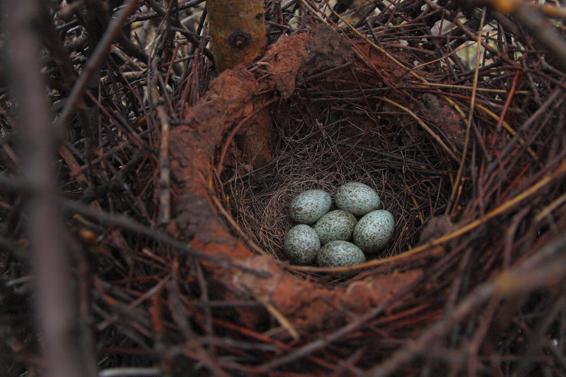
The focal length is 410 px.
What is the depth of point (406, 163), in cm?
29.0
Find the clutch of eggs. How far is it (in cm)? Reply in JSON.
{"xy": [338, 227], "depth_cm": 28.7}
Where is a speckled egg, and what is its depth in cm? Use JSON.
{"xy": [340, 256], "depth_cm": 26.2}
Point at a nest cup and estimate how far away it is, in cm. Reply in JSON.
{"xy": [338, 165], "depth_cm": 32.5}
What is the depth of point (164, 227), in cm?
19.9
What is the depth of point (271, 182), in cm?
31.8
